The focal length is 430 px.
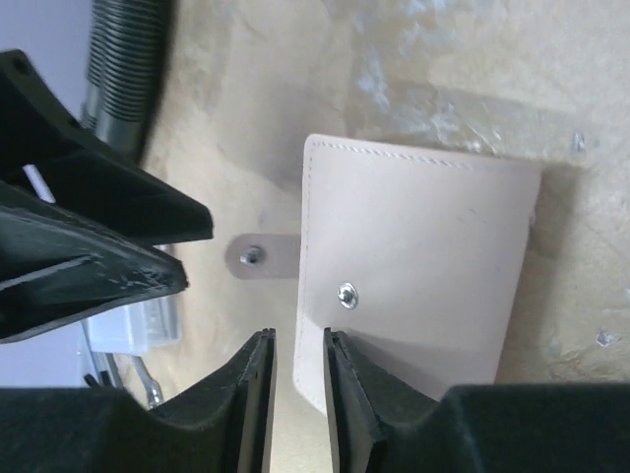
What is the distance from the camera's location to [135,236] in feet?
0.702

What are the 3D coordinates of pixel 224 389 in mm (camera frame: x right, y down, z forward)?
(-18, 31, 85)

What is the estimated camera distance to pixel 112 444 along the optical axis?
32 mm

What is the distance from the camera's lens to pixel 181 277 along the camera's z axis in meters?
0.170

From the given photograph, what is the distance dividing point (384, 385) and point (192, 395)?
0.128 feet

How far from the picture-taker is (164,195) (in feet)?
0.665

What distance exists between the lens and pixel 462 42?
0.479 feet

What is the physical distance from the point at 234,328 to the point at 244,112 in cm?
14.4

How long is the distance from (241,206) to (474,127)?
168 mm

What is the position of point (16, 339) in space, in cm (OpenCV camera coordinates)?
(-12.0, 4.1, 16.7)

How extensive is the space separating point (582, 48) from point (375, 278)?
86 millimetres

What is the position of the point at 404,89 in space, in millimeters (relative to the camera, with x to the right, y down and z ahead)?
(34, -57, 167)

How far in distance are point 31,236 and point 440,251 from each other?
5.77 inches

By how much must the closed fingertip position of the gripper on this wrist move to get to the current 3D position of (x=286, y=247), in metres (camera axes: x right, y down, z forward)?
(-0.011, -0.022, 0.089)

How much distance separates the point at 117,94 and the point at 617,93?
0.375 m

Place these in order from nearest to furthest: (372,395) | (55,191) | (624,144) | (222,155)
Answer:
(372,395), (624,144), (55,191), (222,155)

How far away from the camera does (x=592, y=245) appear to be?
117 millimetres

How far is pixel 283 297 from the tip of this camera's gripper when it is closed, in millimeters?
98

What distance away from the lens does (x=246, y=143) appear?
26.7 cm

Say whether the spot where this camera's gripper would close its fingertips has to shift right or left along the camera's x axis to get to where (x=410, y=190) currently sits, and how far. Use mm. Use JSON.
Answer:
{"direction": "right", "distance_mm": 33}

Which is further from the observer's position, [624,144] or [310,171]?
[310,171]

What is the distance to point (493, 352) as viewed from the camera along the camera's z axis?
0.126m

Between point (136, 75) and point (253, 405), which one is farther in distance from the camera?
point (136, 75)

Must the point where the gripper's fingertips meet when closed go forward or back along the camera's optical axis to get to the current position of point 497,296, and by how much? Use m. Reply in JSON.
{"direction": "back", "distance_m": 0.027}

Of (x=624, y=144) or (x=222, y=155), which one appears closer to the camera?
(x=624, y=144)

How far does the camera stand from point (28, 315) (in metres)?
0.170

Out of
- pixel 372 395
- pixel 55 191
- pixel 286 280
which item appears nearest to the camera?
pixel 372 395
